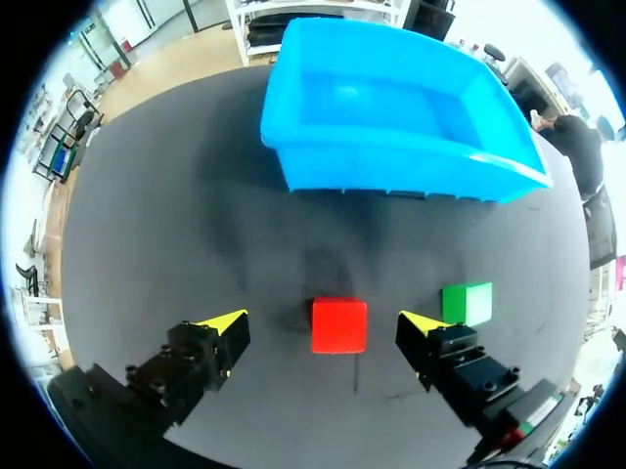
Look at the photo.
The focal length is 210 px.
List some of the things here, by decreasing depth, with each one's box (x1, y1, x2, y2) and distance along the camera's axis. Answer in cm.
- green cube: [442, 282, 492, 327]; 10.6 cm
- red cube: [311, 297, 367, 355]; 10.3 cm

